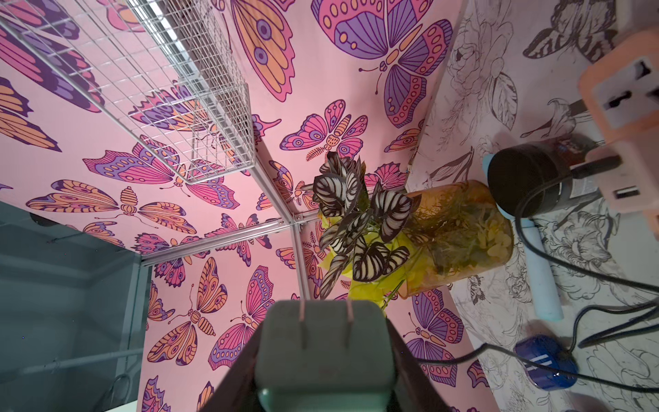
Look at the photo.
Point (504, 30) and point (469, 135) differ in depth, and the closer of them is point (504, 30).
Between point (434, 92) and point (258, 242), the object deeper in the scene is point (258, 242).
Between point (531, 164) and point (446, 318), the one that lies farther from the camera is point (446, 318).
